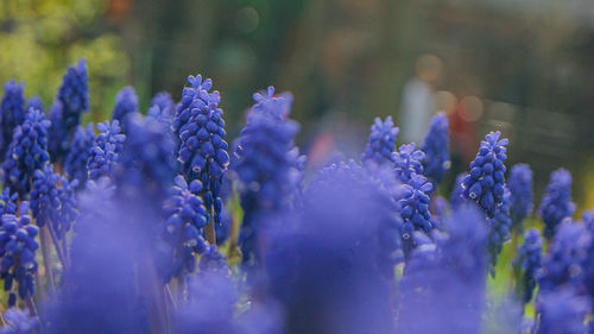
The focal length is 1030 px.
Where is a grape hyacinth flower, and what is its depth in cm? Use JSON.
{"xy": [263, 174], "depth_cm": 30.5}
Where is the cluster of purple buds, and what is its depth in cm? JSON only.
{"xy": [202, 140], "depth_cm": 35.2}
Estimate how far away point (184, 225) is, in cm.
32.8
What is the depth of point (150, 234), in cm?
30.2
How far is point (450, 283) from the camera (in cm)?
28.3
